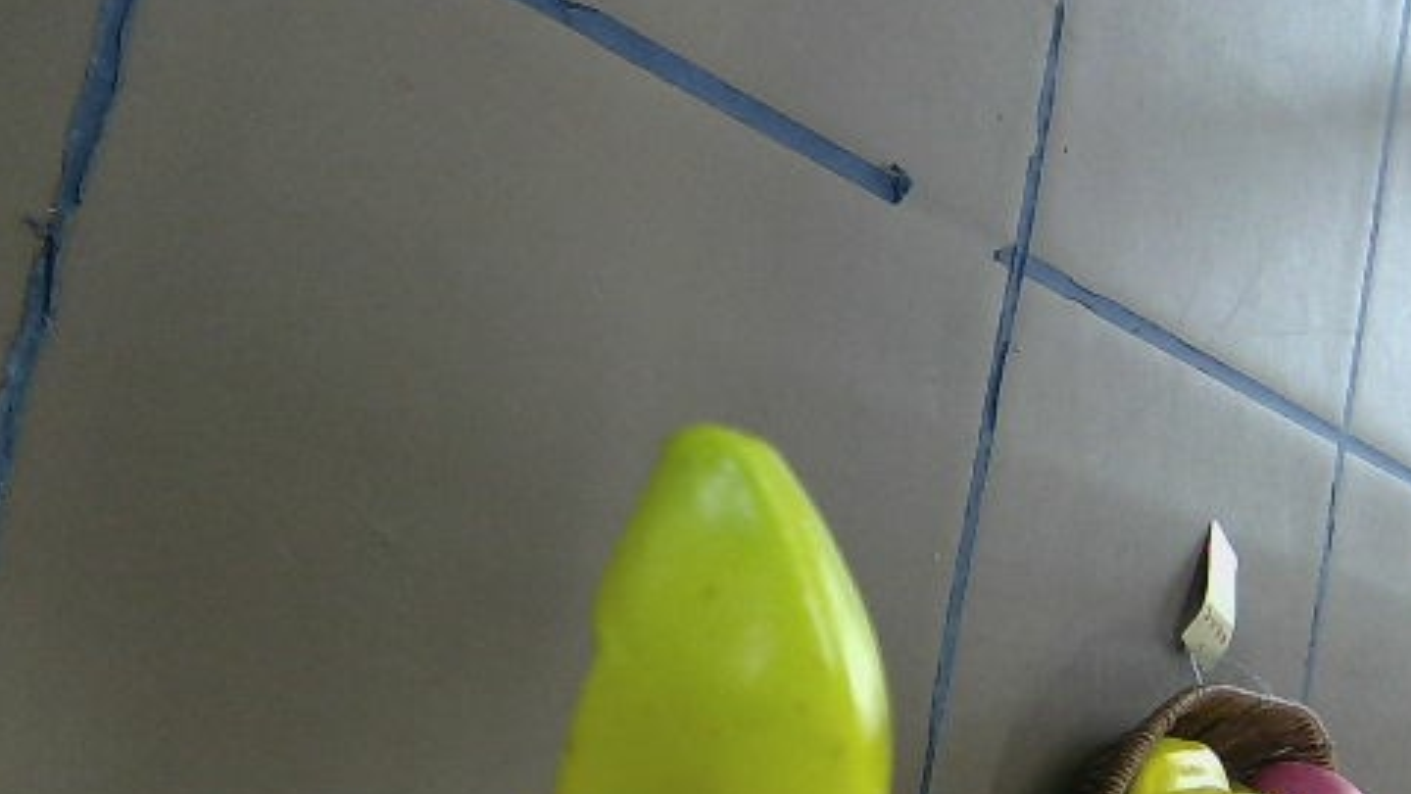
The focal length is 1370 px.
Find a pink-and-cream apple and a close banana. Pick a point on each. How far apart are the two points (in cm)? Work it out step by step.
Pink-and-cream apple: pixel (1324, 792), depth ~ 70.5 cm
Close banana: pixel (724, 789), depth ~ 13.3 cm
Difference across the image ~ 40.1 cm
Depth difference = 70.5 - 13.3 = 57.2 cm
Distance = sqrt(difference across the image**2 + depth difference**2) = sqrt(40.1**2 + 57.2**2) = 69.9 cm
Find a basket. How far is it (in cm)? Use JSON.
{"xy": [1259, 730], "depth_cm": 72.1}
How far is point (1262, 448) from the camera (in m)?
0.776
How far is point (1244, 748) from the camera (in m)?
0.735
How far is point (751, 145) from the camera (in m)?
0.472
